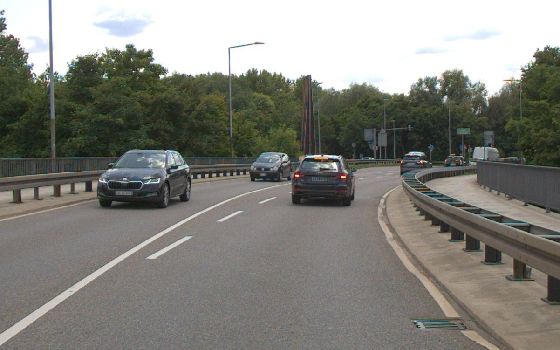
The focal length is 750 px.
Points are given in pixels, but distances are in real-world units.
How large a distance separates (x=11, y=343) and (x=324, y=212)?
587 inches

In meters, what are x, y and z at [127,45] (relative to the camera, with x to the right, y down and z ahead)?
(-11.22, -9.09, 55.17)

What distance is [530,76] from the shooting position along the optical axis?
7494cm

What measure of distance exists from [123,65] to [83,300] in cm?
4868

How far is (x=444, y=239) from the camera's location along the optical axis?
1283cm

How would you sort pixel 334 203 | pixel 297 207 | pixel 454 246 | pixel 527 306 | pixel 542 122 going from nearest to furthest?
pixel 527 306, pixel 454 246, pixel 297 207, pixel 334 203, pixel 542 122

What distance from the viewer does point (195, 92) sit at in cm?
5692

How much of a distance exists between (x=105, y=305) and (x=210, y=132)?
45750 millimetres

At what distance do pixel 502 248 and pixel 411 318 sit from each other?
5.72 feet

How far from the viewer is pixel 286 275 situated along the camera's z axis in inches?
376

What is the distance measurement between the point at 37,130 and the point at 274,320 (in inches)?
2134

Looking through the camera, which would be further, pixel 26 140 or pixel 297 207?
pixel 26 140

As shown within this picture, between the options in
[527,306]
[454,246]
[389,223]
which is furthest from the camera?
[389,223]

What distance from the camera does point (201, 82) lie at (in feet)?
189

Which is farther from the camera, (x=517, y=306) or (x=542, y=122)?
(x=542, y=122)

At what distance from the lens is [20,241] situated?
40.9 ft

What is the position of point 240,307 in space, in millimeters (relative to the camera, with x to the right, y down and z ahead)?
(-399, 1265, 7581)

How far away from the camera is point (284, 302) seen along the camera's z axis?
7851 mm

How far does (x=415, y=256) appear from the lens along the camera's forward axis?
11456mm

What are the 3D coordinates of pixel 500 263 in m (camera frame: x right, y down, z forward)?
(2.87, 1.09, 9.84)

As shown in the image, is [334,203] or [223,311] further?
[334,203]

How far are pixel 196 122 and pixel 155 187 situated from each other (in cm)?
3263

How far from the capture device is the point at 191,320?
6902 mm
